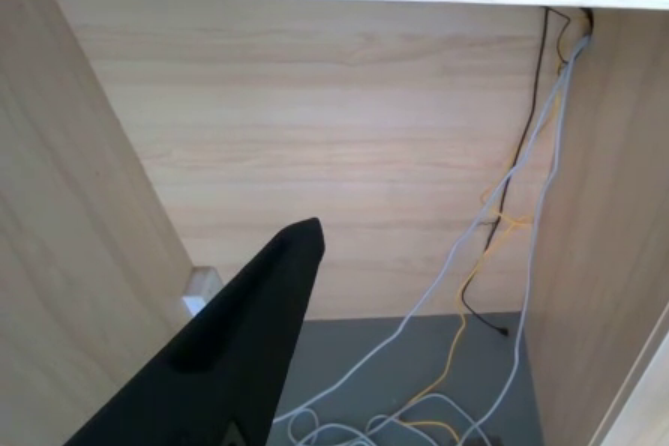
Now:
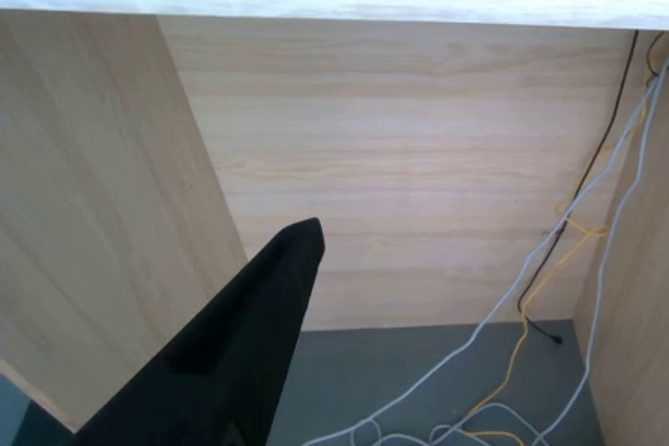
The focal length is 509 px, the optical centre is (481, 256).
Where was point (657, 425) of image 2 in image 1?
[576, 415]
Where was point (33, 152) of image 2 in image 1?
out of view
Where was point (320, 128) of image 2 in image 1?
[240, 117]
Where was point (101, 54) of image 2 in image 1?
out of view
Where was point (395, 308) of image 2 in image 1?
[339, 299]
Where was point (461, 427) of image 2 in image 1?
[398, 417]
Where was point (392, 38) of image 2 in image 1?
[301, 26]
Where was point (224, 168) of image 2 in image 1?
[149, 158]
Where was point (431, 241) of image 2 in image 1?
[367, 231]
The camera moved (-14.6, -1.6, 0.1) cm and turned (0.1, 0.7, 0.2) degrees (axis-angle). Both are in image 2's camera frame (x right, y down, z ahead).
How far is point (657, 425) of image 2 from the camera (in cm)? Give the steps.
In image 1: (576, 415)
Lens distortion: small
Without the rotation = (576, 415) rotated by (-0.1, -0.7, -0.2) degrees = (570, 415)
Shift in x = 570 - 657 = -87 px
Pixels from centre = 570 - 481 = 89 px
Depth = (focal length * move right - pixels from centre * move ahead) / shift = (509 * (-14.6) - 89 * 0.1) / (-87) = (-7431.4 - 8.9) / (-87) = -7440.3 / (-87) = 85.5 cm
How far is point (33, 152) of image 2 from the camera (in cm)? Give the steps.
In image 1: out of view, so can't triangulate
Estimated depth ≈ 48.9 cm
